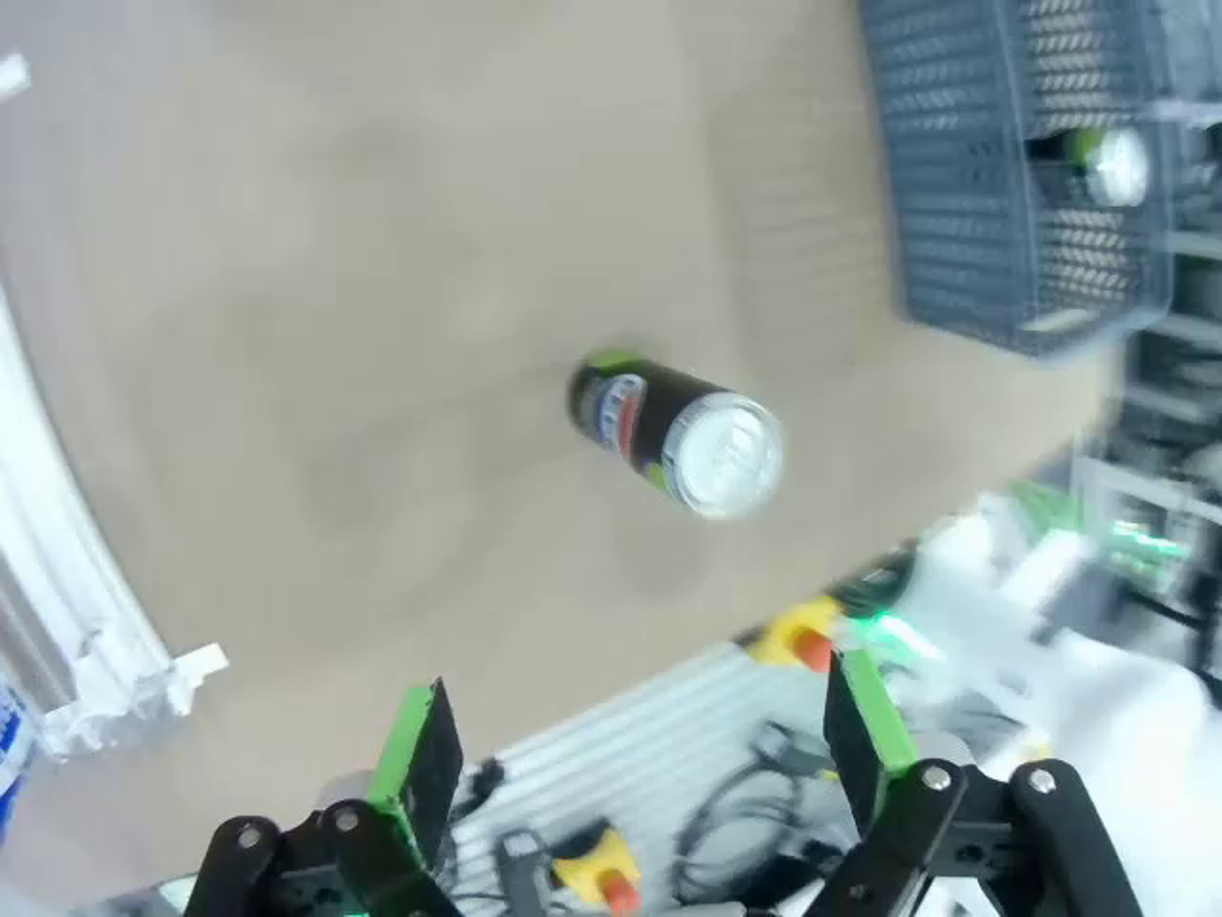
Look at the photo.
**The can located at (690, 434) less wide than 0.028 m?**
No

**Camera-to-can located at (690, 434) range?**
It's 0.292 m away.

